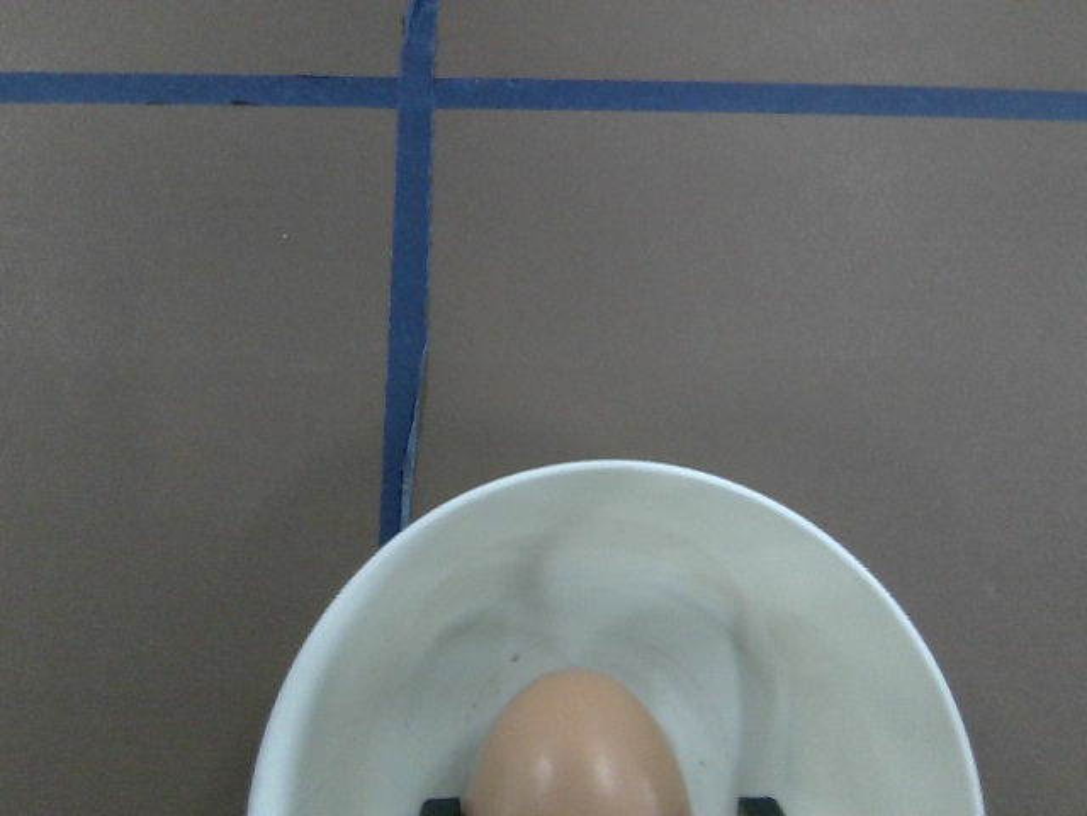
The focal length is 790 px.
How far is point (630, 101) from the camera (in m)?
0.216
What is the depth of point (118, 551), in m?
0.179
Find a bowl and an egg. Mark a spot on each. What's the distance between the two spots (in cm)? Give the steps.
Bowl: at (393, 680), depth ≈ 15.9 cm
Egg: at (578, 752), depth ≈ 14.5 cm
Difference across the image ≈ 3.8 cm
Depth difference = 15.9 − 14.5 = 1.4 cm
Distance = √(difference across the image² + depth difference²) = √(3.8² + 1.4²) = 4.0 cm
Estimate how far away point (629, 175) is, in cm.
21.1
